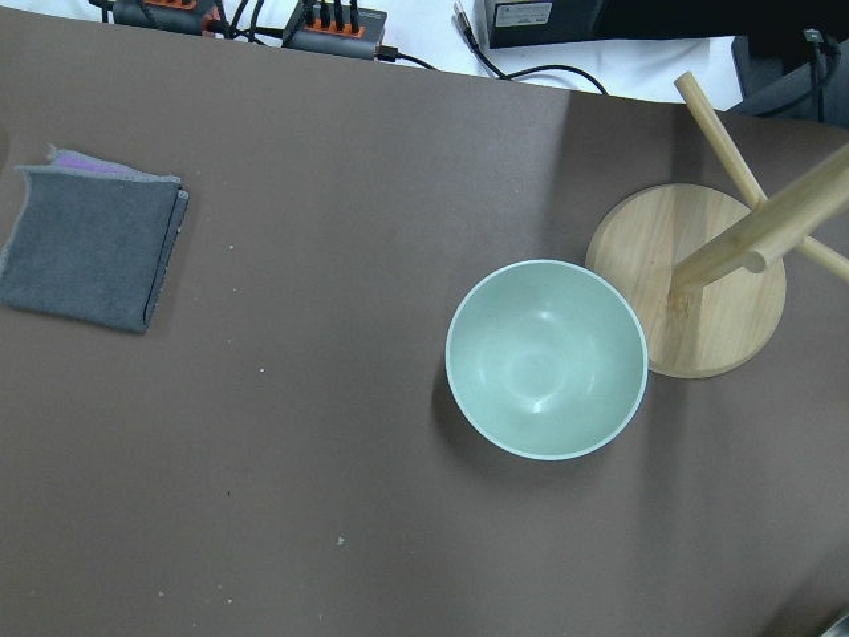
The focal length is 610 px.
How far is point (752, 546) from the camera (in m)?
0.435
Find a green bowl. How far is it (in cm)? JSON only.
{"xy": [547, 354], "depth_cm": 45.0}
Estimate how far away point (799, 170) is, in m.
0.491
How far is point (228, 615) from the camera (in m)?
0.432
